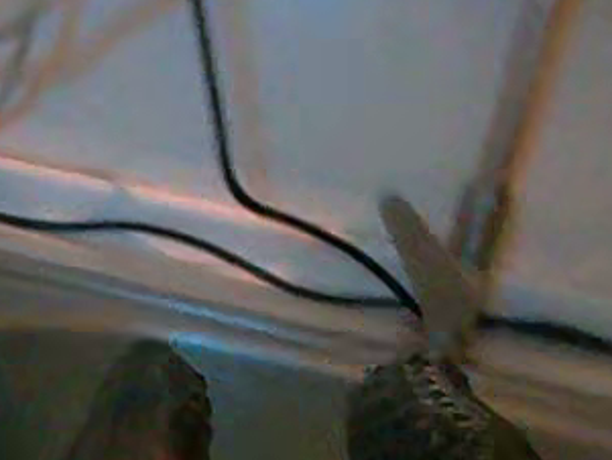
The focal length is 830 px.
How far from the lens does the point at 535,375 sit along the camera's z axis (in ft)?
1.41

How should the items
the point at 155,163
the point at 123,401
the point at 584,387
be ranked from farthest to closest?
the point at 155,163, the point at 584,387, the point at 123,401

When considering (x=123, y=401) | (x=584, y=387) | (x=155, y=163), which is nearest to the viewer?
(x=123, y=401)

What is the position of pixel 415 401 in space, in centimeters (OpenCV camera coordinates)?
(1.2, 1.9, 8.9)

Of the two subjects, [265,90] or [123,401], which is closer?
[123,401]

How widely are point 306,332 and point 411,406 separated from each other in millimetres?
334

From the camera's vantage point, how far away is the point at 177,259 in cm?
47.6

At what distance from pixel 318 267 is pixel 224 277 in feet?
0.18

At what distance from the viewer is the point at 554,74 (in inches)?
17.48

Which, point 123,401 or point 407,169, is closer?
point 123,401

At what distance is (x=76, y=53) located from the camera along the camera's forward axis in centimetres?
46.8

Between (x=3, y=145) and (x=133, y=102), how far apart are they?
0.09 m

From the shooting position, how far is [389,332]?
440mm

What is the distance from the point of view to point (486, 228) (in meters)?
0.41

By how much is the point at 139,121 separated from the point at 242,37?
0.255ft

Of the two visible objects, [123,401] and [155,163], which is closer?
[123,401]

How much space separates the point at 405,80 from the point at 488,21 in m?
0.05

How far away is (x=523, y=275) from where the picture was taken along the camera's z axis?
1.563 feet

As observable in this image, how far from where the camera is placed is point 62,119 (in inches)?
18.93

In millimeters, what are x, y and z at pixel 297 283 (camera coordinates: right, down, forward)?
(-6, 32, 469)

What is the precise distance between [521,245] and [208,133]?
0.620ft

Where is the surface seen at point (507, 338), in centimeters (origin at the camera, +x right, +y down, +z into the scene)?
(11.2, 6.2, 46.4)

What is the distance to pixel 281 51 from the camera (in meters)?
0.45
